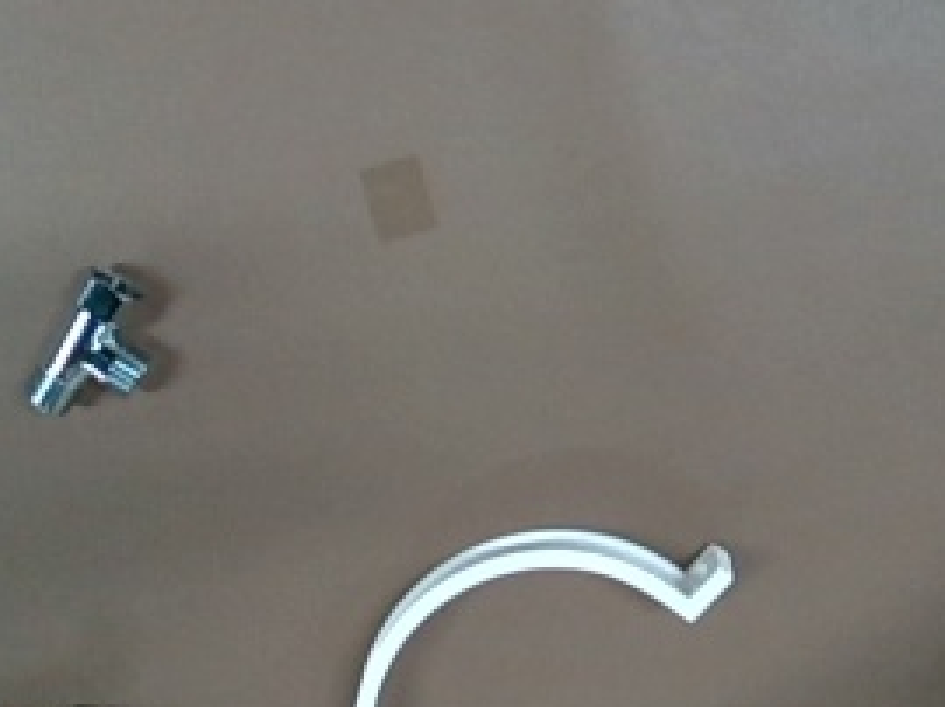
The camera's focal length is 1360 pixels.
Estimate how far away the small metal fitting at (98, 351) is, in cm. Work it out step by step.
Physical span ≈ 3.3 cm
Edges: (65, 335), (144, 373)
Span in the image = √((144 − 65)² + (373 − 335)²) = 88 px
Distance = focal length × physical span / span in the image = 1360 × 3.3 / 88 = 51.0 cm
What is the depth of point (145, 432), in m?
0.538
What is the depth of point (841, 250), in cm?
53.3
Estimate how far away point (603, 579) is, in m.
0.548
